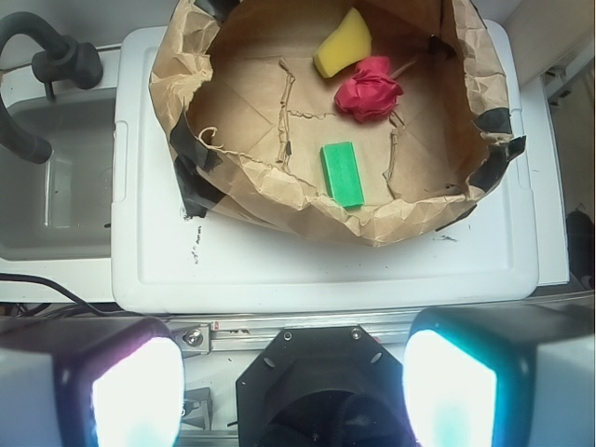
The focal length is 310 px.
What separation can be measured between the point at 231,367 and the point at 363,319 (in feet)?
0.438

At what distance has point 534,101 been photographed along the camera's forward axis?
30.4cm

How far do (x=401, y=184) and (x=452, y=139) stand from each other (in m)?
0.068

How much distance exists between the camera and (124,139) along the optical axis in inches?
12.11

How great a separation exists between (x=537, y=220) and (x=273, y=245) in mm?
269

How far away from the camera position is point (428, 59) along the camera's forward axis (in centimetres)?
30.0

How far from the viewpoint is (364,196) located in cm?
29.5

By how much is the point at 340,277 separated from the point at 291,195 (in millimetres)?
139

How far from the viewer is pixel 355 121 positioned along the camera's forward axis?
0.304 metres

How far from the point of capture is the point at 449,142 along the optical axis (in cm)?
29.4

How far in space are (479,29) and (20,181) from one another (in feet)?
1.552

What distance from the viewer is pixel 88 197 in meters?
0.348

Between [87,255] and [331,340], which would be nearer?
[331,340]

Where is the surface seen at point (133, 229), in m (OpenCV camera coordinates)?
(-0.148, 0.002, 0.299)

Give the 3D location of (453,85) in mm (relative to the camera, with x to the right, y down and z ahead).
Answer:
(165, -139, 287)

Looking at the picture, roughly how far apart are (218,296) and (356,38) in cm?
27.5

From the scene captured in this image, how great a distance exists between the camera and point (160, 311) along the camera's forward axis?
292 millimetres

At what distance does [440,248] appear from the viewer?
29.3cm

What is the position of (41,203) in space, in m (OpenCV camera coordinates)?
(-0.284, -0.029, 0.342)
